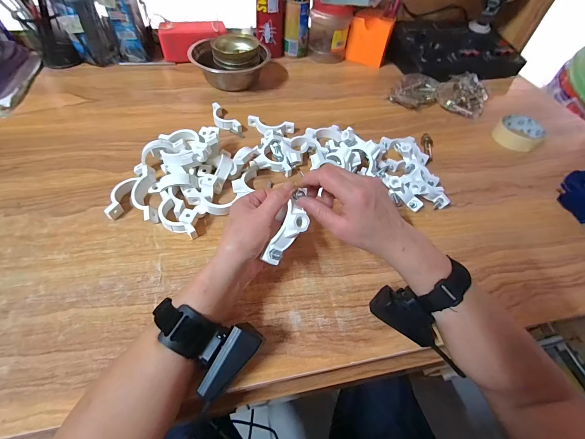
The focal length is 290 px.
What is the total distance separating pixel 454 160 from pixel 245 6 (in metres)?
0.589

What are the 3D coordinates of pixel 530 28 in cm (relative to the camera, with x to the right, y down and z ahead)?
(60.5, -48.4, 73.3)

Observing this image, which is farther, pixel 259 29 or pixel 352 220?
pixel 259 29

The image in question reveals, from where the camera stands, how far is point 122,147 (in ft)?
1.614

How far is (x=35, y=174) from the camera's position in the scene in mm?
438

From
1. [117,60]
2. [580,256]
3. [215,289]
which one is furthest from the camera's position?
[117,60]

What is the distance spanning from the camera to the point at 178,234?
1.286 feet

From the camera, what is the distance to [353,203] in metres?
0.274

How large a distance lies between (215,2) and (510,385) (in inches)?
33.93

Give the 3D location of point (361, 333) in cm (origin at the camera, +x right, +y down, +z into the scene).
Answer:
(7.9, 13.1, 32.8)

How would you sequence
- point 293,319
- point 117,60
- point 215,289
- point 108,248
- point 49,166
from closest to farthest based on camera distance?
1. point 215,289
2. point 293,319
3. point 108,248
4. point 49,166
5. point 117,60

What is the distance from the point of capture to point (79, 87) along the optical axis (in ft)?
1.979

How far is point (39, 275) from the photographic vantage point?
0.341 meters

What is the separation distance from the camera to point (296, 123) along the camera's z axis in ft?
1.878

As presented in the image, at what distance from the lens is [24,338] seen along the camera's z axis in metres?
0.299

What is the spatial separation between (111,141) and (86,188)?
0.113 metres

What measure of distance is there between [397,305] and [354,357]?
2.94 inches

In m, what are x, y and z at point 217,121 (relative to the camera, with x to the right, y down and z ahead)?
(-0.141, -0.183, 0.537)

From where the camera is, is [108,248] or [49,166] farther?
[49,166]

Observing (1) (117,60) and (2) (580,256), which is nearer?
(2) (580,256)

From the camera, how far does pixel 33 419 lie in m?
0.258

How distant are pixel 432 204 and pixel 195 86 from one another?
546 mm

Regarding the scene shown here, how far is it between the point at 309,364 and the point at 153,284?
20.6cm
